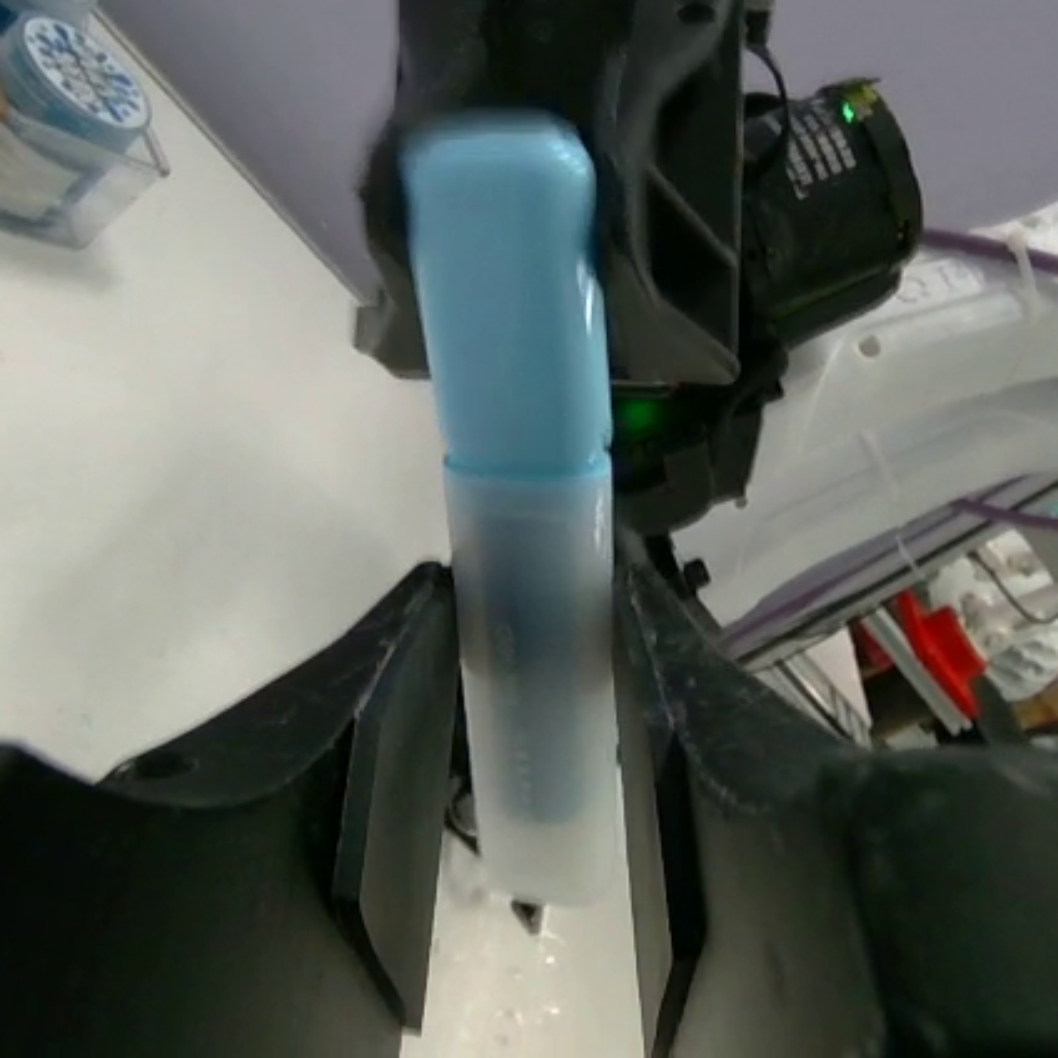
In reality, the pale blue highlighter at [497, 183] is 2 centimeters wide.
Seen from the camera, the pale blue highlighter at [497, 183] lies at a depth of 11 centimeters.
